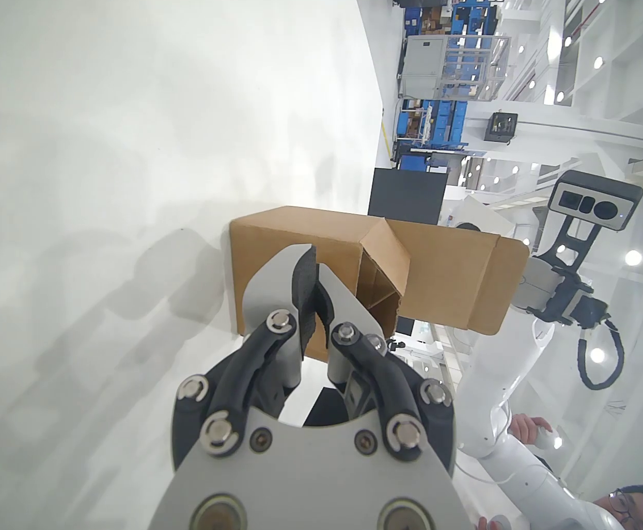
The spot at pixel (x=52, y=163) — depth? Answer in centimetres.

About 6.6 centimeters.

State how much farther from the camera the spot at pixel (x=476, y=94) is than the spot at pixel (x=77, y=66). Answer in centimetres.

Roughly 565.2 centimeters farther from the camera.

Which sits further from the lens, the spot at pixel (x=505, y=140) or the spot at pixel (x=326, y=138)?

the spot at pixel (x=505, y=140)

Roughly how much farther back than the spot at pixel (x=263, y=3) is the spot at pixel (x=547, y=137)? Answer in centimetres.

Looks like 634.2 centimeters.

